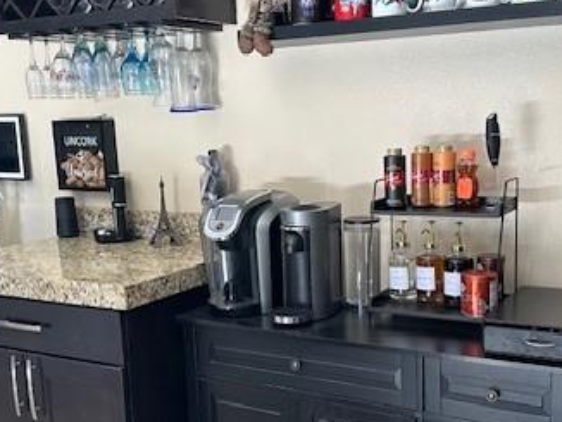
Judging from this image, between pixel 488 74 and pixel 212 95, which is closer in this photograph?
pixel 488 74

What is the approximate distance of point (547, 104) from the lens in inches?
84.1

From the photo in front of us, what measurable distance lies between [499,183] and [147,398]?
1.20 metres

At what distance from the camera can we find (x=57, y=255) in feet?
8.88

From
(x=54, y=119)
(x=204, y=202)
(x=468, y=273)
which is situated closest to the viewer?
(x=468, y=273)

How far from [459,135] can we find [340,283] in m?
0.56

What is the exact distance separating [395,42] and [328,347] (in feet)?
3.10

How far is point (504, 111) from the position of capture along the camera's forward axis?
2.20 m

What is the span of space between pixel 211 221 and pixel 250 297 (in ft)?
0.83

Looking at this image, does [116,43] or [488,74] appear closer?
[488,74]

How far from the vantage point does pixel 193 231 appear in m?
2.86

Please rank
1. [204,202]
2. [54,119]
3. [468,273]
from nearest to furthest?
[468,273]
[204,202]
[54,119]

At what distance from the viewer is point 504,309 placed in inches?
75.7

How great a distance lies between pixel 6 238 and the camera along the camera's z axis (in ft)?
11.3

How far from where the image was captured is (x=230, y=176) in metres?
2.74

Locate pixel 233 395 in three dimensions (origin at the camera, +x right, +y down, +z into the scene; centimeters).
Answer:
(-14, 53, 221)

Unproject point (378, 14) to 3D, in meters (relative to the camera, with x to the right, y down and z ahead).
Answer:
(0.26, -0.53, 2.13)

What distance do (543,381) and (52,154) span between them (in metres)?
2.22

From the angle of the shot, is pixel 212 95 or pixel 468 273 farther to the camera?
pixel 212 95

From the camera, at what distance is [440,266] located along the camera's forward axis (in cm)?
216

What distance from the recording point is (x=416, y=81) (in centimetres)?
232

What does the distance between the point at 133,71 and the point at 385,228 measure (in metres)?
1.03

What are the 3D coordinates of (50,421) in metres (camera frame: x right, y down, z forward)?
(-0.71, 0.65, 2.38)
